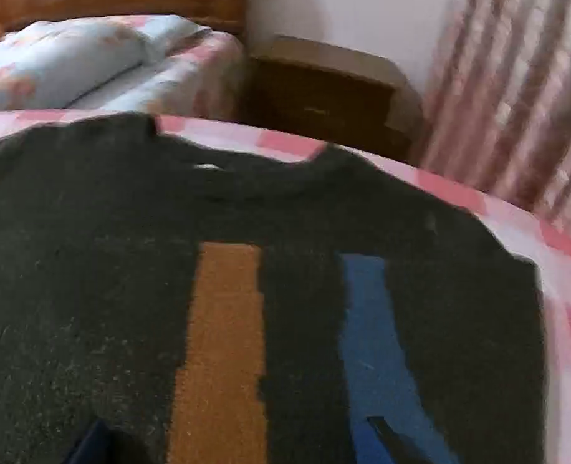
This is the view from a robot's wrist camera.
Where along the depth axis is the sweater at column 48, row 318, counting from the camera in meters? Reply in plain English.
Somewhere near 0.133 meters.
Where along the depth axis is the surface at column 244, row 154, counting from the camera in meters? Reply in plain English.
Somewhere near 0.240 meters.
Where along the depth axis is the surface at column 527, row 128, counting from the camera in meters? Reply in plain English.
Somewhere near 0.600 meters.
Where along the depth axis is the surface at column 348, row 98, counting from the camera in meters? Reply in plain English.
Somewhere near 1.216 meters.
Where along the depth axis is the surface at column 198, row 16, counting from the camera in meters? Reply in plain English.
Somewhere near 1.328 meters.
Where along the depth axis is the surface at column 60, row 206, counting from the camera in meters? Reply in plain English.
Somewhere near 0.185 meters.
